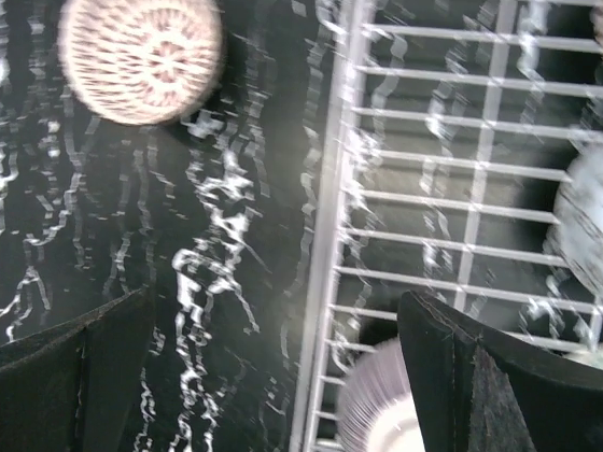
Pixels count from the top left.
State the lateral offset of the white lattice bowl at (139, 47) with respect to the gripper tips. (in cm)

11.0 to the left

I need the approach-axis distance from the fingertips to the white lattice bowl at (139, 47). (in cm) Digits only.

24.4

